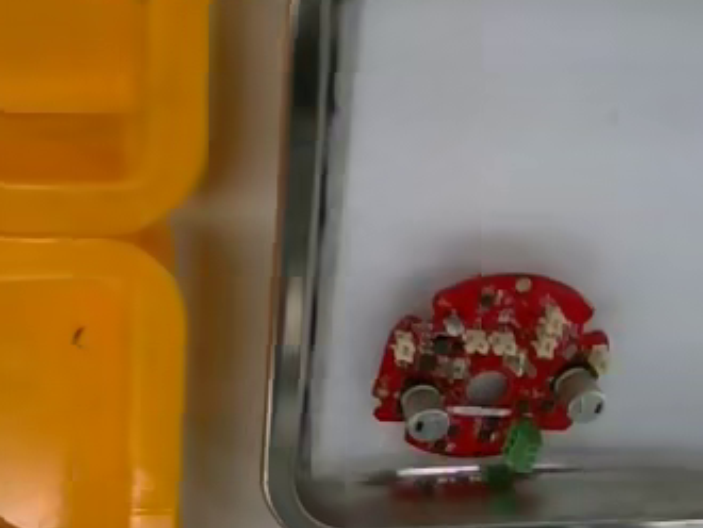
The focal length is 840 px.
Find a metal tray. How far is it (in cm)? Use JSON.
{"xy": [586, 495], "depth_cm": 35.2}
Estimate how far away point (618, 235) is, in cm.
33.0
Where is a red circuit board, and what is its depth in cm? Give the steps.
Pixel: (529, 333)
Endpoints: (380, 366), (606, 366)
Size in the image = 606 - 380 = 226 px
True size ~ 9.1 cm
Depth = focal length * true size / size in the image = 840 * 9.1 / 226 = 33.8 cm
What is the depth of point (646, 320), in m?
0.34
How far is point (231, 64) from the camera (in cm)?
29.5
